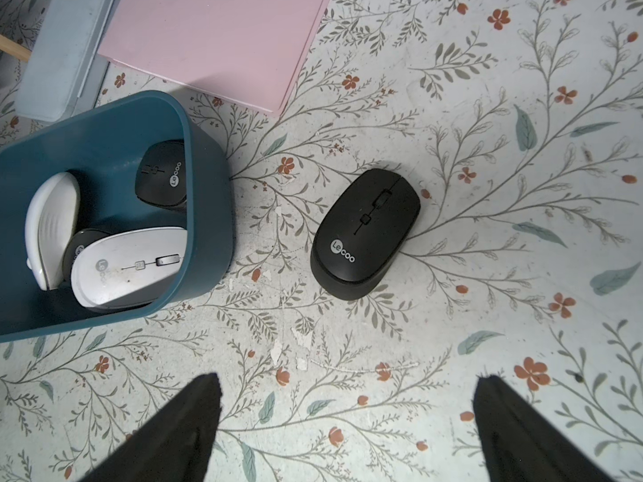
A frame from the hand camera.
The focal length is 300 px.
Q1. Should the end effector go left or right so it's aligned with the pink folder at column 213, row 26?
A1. left

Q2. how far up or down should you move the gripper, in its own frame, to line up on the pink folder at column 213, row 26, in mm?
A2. up: 117 mm

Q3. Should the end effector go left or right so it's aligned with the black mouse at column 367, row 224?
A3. right

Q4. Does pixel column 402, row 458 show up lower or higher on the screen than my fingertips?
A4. lower

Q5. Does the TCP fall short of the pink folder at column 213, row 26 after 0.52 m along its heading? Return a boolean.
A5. false

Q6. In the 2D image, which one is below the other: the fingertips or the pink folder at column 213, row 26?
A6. the fingertips

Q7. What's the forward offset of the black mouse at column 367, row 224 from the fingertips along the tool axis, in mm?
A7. 128 mm

